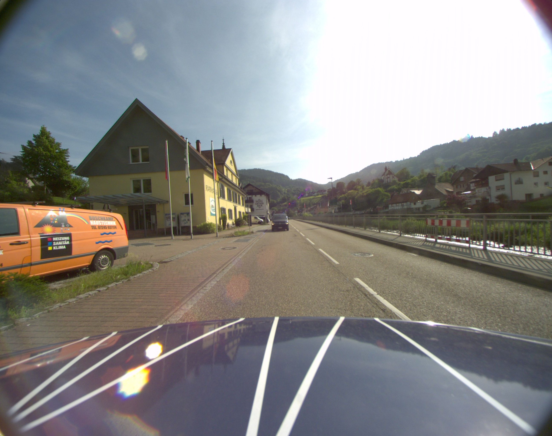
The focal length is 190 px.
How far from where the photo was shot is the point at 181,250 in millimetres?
10568

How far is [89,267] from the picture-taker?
208 inches

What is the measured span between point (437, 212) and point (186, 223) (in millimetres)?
78802

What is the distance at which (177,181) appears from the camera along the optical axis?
19900 millimetres

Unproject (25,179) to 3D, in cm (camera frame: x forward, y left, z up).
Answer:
(2458, 3191, 510)

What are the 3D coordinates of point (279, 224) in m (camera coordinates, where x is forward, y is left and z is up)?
(20.91, -0.23, -0.52)

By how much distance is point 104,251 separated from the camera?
5.71 meters

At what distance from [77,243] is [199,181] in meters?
15.7

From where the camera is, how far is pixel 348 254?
804 centimetres

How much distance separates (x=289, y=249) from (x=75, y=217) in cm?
772

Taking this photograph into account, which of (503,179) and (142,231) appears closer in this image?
(142,231)

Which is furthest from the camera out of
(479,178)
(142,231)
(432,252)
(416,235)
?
(479,178)

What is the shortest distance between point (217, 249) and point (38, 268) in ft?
21.8

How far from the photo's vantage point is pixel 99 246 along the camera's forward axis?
5573 mm

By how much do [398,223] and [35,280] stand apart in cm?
1402

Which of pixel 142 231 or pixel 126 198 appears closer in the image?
pixel 126 198

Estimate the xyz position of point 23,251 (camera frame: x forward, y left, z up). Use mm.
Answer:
(3943, 5156, -632)

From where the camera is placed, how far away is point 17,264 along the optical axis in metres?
3.85

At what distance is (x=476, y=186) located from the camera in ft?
180

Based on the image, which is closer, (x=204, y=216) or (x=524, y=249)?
(x=524, y=249)

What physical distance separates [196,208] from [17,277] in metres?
16.5

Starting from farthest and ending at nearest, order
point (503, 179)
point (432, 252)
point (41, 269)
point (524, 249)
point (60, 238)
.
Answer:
1. point (503, 179)
2. point (432, 252)
3. point (524, 249)
4. point (60, 238)
5. point (41, 269)

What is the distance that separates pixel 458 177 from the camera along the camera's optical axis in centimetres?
7695
